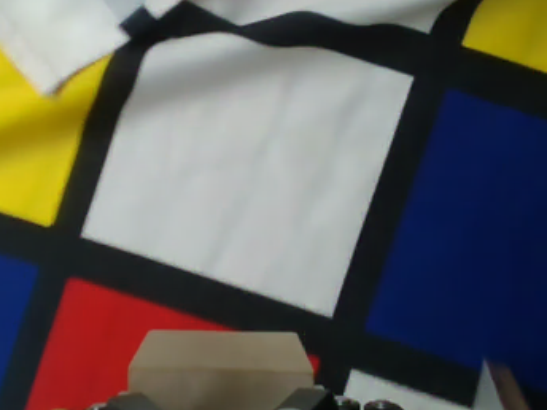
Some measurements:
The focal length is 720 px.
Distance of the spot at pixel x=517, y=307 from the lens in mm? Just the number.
456
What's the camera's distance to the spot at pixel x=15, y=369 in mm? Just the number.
449
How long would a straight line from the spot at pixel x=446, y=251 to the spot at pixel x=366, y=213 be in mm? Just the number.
54
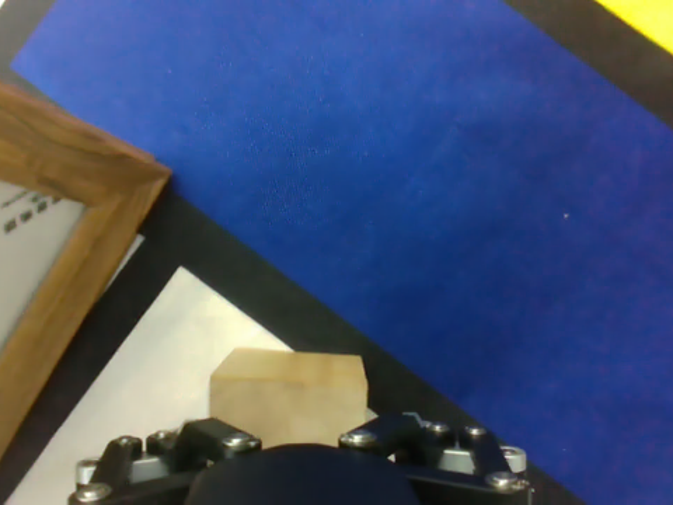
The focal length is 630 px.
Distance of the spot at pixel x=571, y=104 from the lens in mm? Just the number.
291
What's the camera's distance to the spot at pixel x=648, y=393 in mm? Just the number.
295
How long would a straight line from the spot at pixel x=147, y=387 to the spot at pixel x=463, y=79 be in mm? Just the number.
204
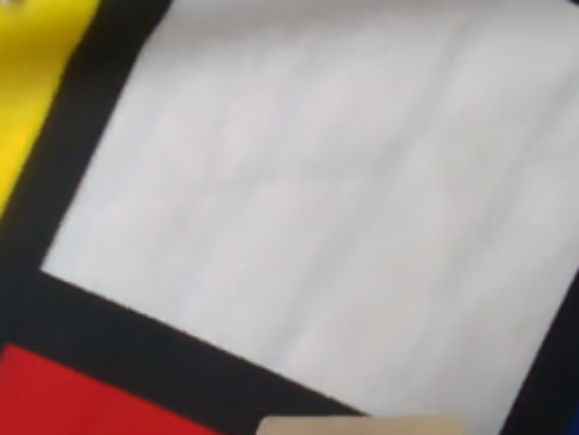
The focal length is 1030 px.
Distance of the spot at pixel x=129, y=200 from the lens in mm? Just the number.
354
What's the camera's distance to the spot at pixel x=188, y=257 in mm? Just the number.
355
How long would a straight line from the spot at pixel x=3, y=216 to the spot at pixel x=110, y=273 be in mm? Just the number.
40
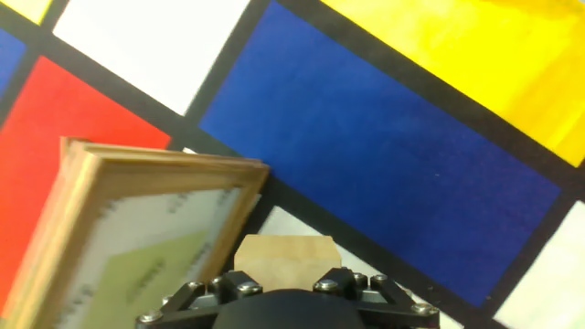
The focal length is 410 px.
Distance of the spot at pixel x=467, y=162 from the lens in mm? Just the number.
444
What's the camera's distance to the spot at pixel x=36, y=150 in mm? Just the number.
469
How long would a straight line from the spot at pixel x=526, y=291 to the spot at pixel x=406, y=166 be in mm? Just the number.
190
